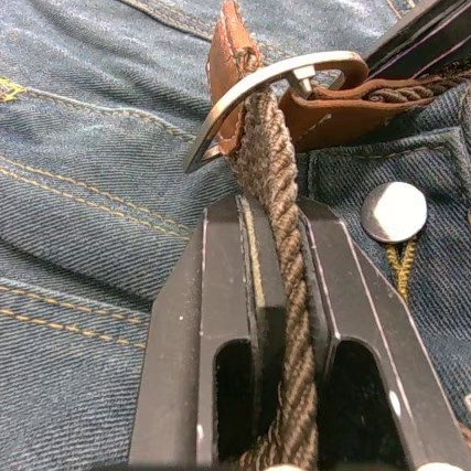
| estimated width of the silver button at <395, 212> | 1.5 cm |
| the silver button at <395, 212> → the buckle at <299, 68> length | 4.1 cm |
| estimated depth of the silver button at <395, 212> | 10.3 cm |
